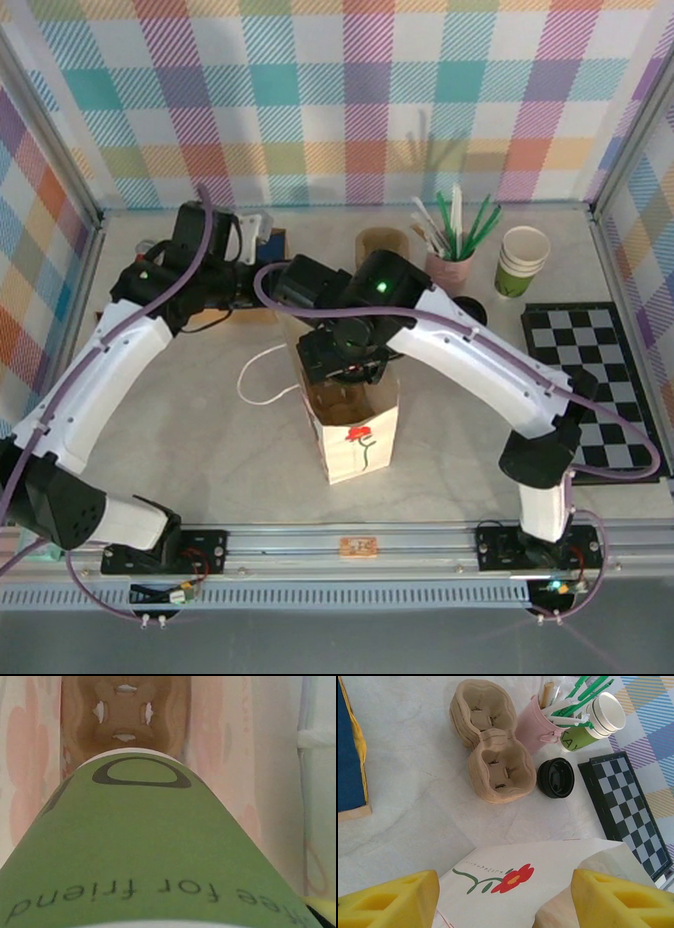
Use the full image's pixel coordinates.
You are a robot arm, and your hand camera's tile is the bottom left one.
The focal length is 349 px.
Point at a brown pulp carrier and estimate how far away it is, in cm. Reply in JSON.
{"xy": [124, 703], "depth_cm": 33.9}
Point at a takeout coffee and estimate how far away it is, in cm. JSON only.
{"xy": [133, 853], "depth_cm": 7.4}
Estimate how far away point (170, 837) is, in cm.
8.1
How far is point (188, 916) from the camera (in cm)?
5.9
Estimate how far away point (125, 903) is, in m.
0.061
